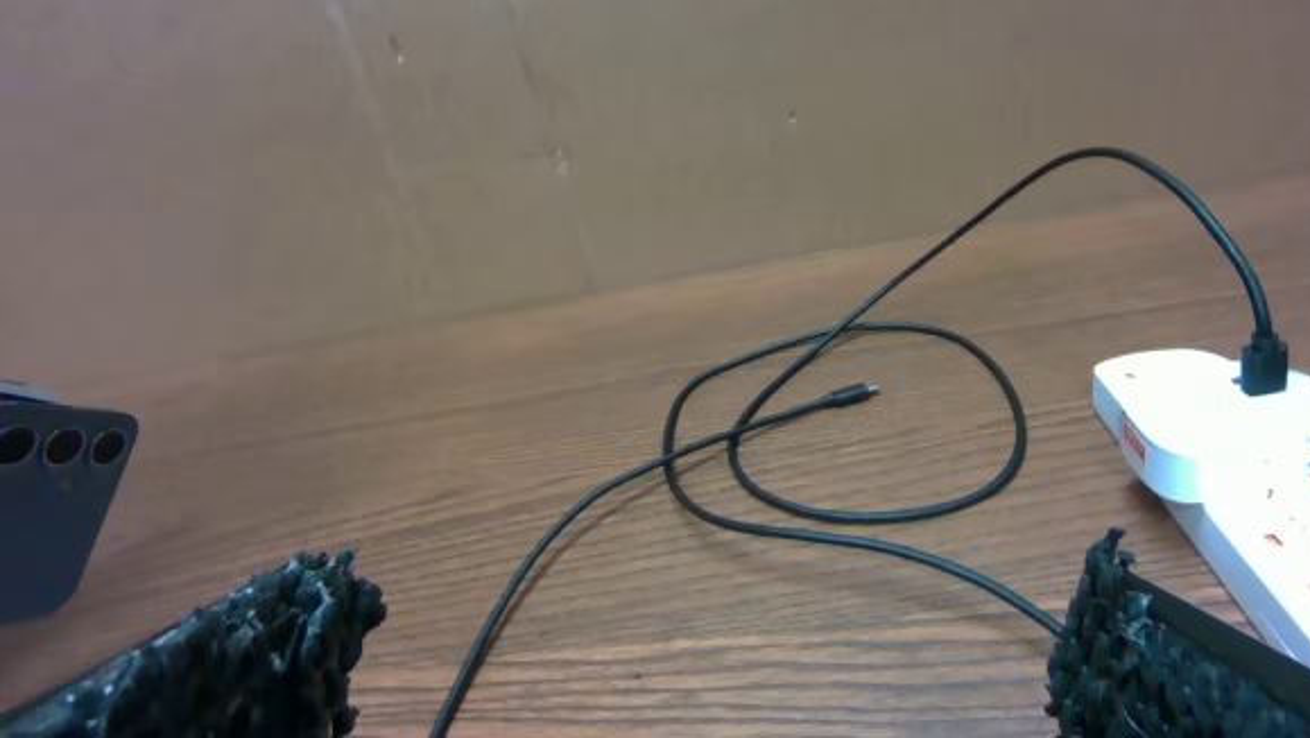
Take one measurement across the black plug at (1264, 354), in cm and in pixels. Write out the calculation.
Real span ≈ 2.3 cm
Endpoints: (1264, 333), (1264, 392)
Apparent span = 392 − 333 = 59 px
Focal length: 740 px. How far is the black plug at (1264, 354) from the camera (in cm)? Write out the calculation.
Depth = focal length × real span ÷ apparent span = 740 × 2.3 ÷ 59 = 28.8 cm
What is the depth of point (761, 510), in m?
0.359
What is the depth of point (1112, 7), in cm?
52.2
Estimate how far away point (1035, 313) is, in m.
0.462
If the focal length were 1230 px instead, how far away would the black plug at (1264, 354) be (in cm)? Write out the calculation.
Depth = focal length × real span ÷ apparent span = 1230 × 2.3 ÷ 59 = 47.9 cm
